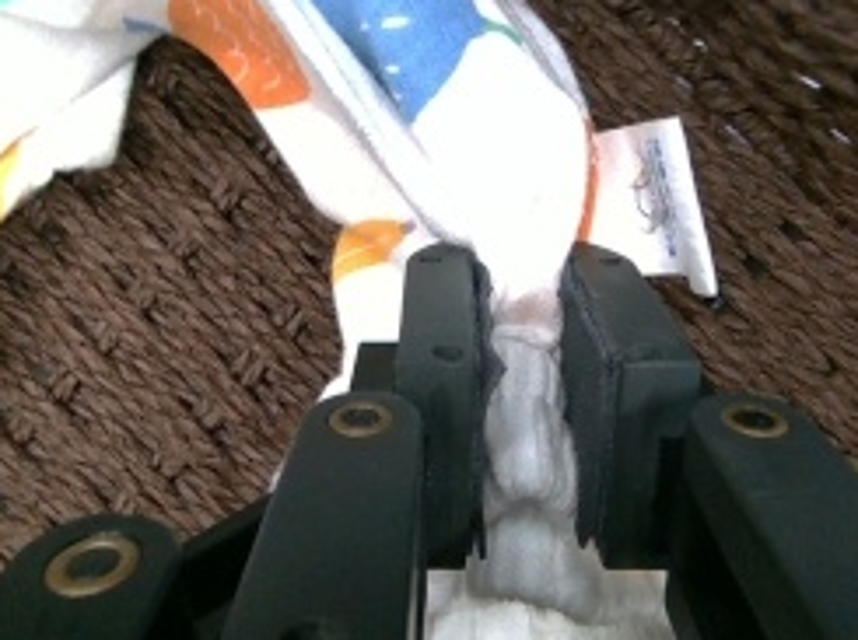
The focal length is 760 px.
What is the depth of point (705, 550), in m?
0.073
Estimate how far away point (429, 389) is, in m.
0.081
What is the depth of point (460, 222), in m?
0.097
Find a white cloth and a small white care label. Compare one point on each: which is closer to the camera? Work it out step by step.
White cloth: pixel (418, 33), depth ≈ 9.2 cm
Small white care label: pixel (653, 208), depth ≈ 12.7 cm
Depths: 9.2 < 12.7
Closer to the camera: white cloth
